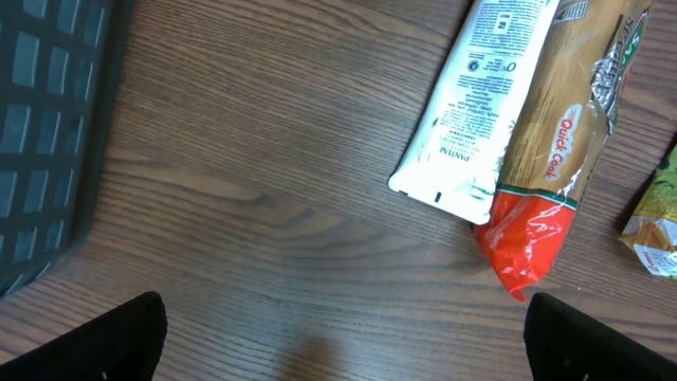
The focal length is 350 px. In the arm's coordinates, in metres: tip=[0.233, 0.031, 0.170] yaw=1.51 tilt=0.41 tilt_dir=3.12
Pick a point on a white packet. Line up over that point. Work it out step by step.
White packet: pixel (447, 170)
Where the gripper would land: (341, 224)
Error right in the image ≈ 0.075 m
Error up in the image ≈ 0.043 m
Image right, in the arm's axes = (cos(yaw), sin(yaw)) = (cos(1.51), sin(1.51)) = (0.061, 0.998)
Image up, in the arm's axes = (-sin(yaw), cos(yaw)) = (-0.998, 0.061)
Move = error right * image right + error up * image up = 0.075 * (0.061, 0.998) + 0.043 * (-0.998, 0.061) = (-0.038, 0.077) m
Target = tip + move = (0.233, 0.031) + (-0.038, 0.077) = (0.195, 0.108) m
Length of the move = sqrt((-0.038)^2 + 0.077^2) = 0.086 m
Lined up to begin with (within 0.02 m)? 0.086 >= 0.02, so no
